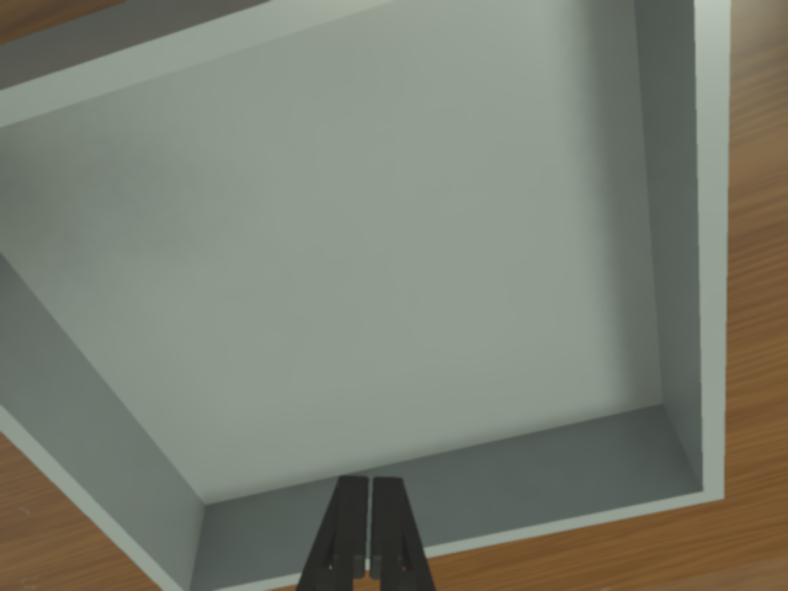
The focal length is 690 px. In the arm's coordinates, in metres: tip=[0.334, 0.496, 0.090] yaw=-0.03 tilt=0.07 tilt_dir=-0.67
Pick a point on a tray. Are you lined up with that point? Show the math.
Tray: pixel (365, 269)
Where the gripper would land: (364, 218)
Error right in the image ≈ 0.001 m
Error up in the image ≈ -0.020 m
Image right, in the arm's axes = (cos(yaw), sin(yaw)) = (cos(-0.03), sin(-0.03)) = (1.000, -0.030)
Image up, in the arm's axes = (-sin(yaw), cos(yaw)) = (0.030, 1.000)
Move = error right × image right + error up × image up = 0.001 × (1.000, -0.030) + (-0.020) × (0.030, 1.000) = (0.000, -0.020) m
Goal = tip + move = (0.334, 0.496) + (0.000, -0.020) = (0.334, 0.476) m
Length of the move = √(0.000² + (-0.020)²) = 0.02000 m
Lined up (within 0.02 m)? 0.02000 ≥ 0.02, so no
